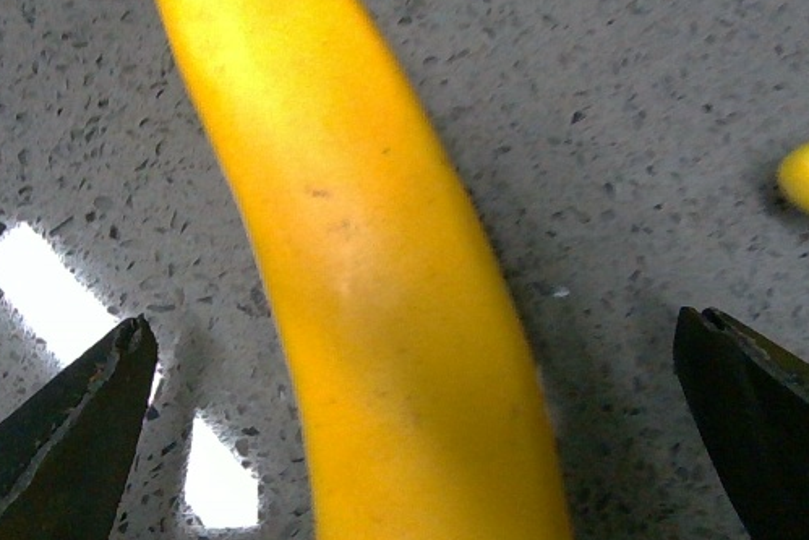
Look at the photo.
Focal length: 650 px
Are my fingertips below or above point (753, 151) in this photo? below
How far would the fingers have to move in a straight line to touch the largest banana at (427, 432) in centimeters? about 2.1 centimeters
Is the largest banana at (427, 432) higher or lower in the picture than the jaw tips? lower
